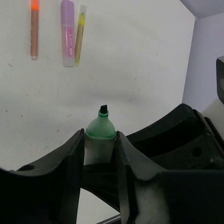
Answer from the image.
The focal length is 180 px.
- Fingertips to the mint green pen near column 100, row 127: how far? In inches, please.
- I estimate 0.7 inches.
